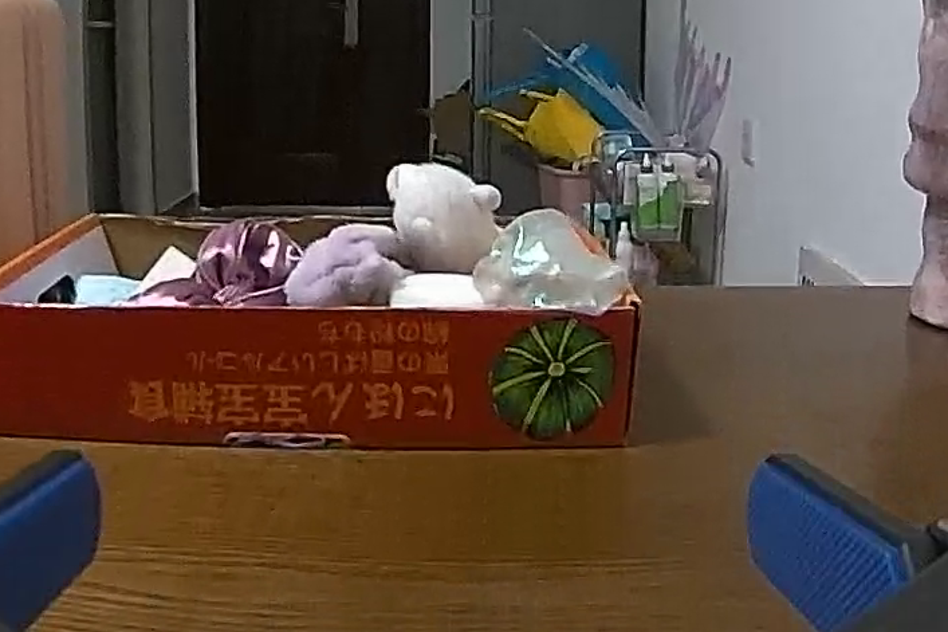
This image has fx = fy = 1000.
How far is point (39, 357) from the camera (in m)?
0.45
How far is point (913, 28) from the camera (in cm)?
120.6
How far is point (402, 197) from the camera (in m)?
0.54
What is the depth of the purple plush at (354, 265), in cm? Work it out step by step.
Real size ≈ 5.5 cm
Endpoints: (291, 268), (400, 264)
Size in the image = √((400 - 291)² + (268 - 264)²) = 109 px
Depth = focal length × real size / size in the image = 1000 × 5.5 / 109 = 50.5 cm
